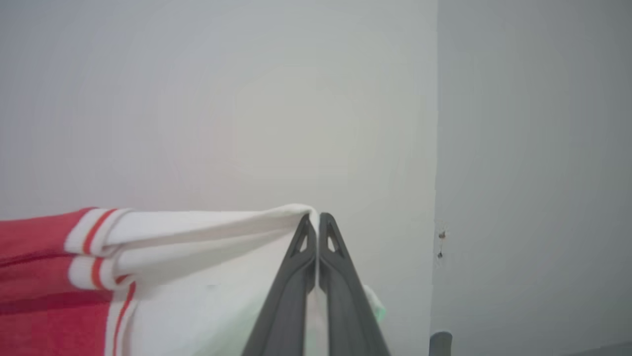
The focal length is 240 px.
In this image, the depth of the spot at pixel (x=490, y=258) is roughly 45.1 centimetres.
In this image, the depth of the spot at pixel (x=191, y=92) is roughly 33.6 centimetres.
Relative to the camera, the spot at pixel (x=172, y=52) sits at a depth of 32.4 centimetres.
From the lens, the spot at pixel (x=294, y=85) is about 35.0 centimetres away.
